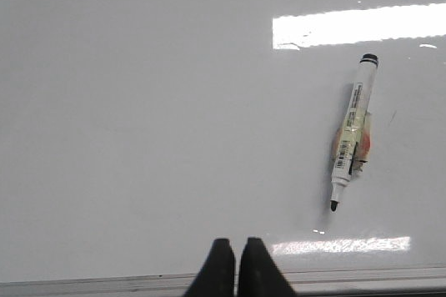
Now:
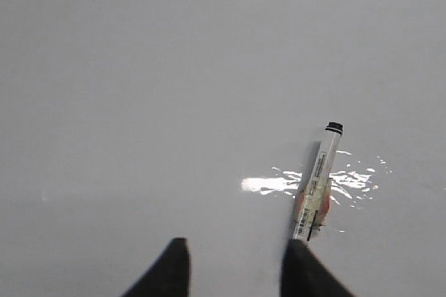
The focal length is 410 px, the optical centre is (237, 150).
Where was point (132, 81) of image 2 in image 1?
[161, 34]
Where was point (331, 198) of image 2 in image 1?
[370, 133]
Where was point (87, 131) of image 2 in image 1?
[116, 80]
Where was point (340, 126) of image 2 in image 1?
[375, 58]
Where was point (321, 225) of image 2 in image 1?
[362, 162]
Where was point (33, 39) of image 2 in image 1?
[69, 2]
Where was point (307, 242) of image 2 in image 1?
[348, 175]
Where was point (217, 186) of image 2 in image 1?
[248, 129]
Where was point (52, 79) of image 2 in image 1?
[84, 36]
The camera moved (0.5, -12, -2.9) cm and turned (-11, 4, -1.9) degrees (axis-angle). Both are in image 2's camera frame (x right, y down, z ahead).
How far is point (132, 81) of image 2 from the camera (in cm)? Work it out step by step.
Match in image 1: (161, 34)
Lens distortion: small
Without the rotation = (161, 34) rotated by (11, -4, 1.9) degrees = (129, -63)
Parallax in y = -63 - 81 = -144 px
Pixels from centre = -63 - 150 = -213 px
Depth = (focal length * move down - pixels from centre * move ahead) / parallax = (410 * (-12) - (-213) * (-2.9)) / (-144) = (-4920 - 617.7) / (-144) = -5537.7 / (-144) = 38.5 cm
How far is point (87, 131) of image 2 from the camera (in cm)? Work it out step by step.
Match in image 1: (116, 80)
Lens distortion: small
Without the rotation = (116, 80) rotated by (11, -4, 1.9) degrees = (80, -13)
Parallax in y = -13 - 131 = -144 px
Pixels from centre = -13 - 150 = -163 px
Depth = (focal length * move down - pixels from centre * move ahead) / parallax = (410 * (-12) - (-163) * (-2.9)) / (-144) = (-4920 - 472.7) / (-144) = -5392.7 / (-144) = 37.4 cm
